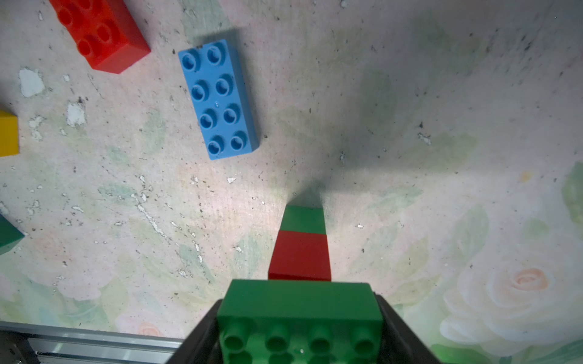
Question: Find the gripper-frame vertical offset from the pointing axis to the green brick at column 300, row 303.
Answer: Approximately 0.6 in up.

